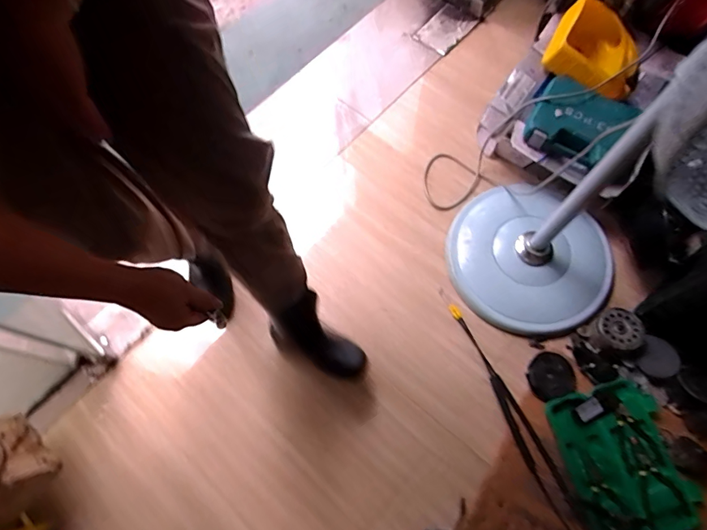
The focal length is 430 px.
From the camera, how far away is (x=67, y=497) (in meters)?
0.934

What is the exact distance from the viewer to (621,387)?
0.939 m

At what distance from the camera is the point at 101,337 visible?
107.1 cm

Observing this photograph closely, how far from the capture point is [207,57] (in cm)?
48.6

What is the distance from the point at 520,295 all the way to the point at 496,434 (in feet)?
1.070

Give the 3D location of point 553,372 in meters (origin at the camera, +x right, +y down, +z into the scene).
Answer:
(0.455, 0.245, 0.958)

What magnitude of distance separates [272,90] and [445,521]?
1.291 m

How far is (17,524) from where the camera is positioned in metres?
0.866

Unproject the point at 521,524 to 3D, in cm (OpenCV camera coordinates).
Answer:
(34.5, 53.5, 86.1)

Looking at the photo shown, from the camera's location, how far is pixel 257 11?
1.651 meters

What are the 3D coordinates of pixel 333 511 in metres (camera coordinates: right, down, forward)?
(-0.040, 0.518, 0.893)

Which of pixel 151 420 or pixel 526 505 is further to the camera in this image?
pixel 151 420

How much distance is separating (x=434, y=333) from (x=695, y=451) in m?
0.597

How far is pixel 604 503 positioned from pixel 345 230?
84.1 centimetres

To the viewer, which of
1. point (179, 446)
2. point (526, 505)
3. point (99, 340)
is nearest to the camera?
point (526, 505)

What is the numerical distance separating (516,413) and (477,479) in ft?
0.543

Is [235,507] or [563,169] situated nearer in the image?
[235,507]

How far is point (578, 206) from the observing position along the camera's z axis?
1.079 m

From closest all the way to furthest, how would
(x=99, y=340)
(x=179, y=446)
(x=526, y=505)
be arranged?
1. (x=526, y=505)
2. (x=179, y=446)
3. (x=99, y=340)

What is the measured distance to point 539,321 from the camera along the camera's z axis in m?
1.014

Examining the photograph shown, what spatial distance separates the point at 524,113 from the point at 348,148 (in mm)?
480

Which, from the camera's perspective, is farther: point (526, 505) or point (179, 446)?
point (179, 446)

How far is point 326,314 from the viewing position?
1.041m
